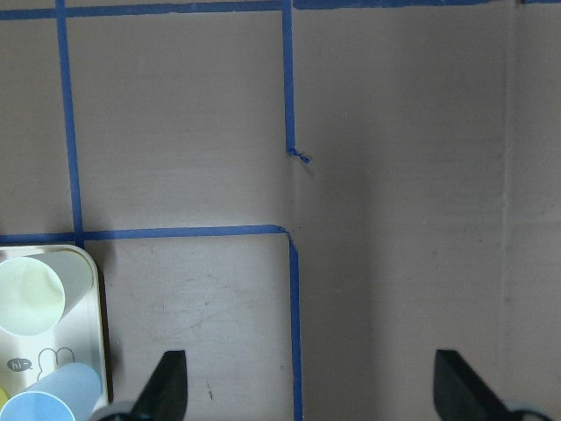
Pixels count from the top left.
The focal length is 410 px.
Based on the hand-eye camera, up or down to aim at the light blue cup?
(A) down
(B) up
A
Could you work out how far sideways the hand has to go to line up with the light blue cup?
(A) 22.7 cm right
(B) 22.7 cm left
B
